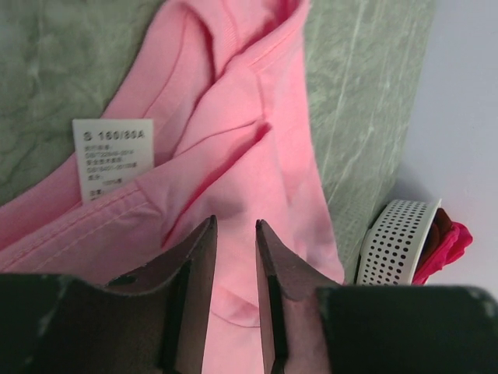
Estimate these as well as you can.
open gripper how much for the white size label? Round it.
~1 inch

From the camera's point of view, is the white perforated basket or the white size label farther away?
the white perforated basket

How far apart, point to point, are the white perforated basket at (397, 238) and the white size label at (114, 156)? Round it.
~19 inches

